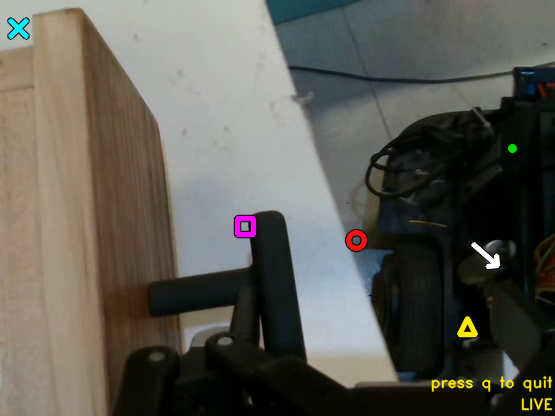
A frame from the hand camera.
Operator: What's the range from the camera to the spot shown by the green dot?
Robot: 53.9 cm
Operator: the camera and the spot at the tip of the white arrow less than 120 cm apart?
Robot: yes
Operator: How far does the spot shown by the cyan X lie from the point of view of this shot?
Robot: 31.4 cm
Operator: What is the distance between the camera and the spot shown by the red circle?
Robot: 83.5 cm
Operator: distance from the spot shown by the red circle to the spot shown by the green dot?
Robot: 33.6 cm
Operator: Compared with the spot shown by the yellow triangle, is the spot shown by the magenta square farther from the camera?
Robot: no
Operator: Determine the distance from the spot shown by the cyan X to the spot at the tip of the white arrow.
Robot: 49.4 cm
